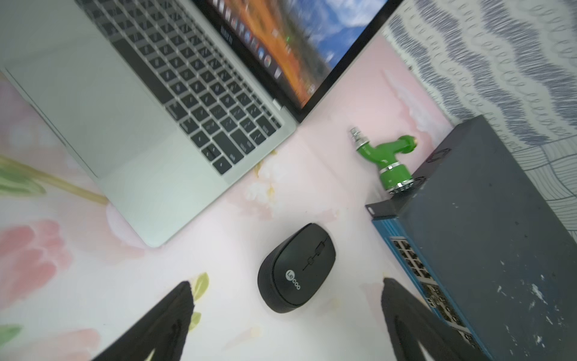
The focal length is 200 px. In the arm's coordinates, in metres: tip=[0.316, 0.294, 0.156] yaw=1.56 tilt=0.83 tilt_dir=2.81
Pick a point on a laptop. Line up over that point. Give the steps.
Laptop: pixel (171, 89)
Where the gripper would land: (243, 265)
Gap right in the picture ≈ -0.100 m
Gap up in the picture ≈ 0.183 m
Picture right, in the arm's axes = (cos(yaw), sin(yaw)) = (cos(1.56), sin(1.56)) = (0.011, 1.000)
Picture up, in the arm's axes = (-sin(yaw), cos(yaw)) = (-1.000, 0.011)
Move = gap right × picture right + gap up × picture up = -0.100 × (0.011, 1.000) + 0.183 × (-1.000, 0.011) = (-0.184, -0.098) m
Goal = tip + move = (0.316, 0.294) + (-0.184, -0.098) = (0.132, 0.196) m
Distance to move = √((-0.184)² + (-0.098)²) = 0.208 m
Lined up before the move (within 0.02 m)? 0.208 ≥ 0.02, so no
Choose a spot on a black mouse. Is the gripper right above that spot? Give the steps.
Black mouse: pixel (295, 267)
Where the gripper would land: (243, 265)
Gap right in the picture ≈ 0.051 m
Gap up in the picture ≈ 0.000 m
Picture right, in the arm's axes = (cos(yaw), sin(yaw)) = (cos(1.56), sin(1.56)) = (0.011, 1.000)
Picture up, in the arm's axes = (-sin(yaw), cos(yaw)) = (-1.000, 0.011)
Move = gap right × picture right + gap up × picture up = 0.051 × (0.011, 1.000) + 0.000 × (-1.000, 0.011) = (0.001, 0.051) m
Goal = tip + move = (0.316, 0.294) + (0.001, 0.051) = (0.317, 0.345) m
Distance to move = √(0.001² + 0.051²) = 0.051 m
Lined up (within 0.02 m)? 0.051 ≥ 0.02, so no
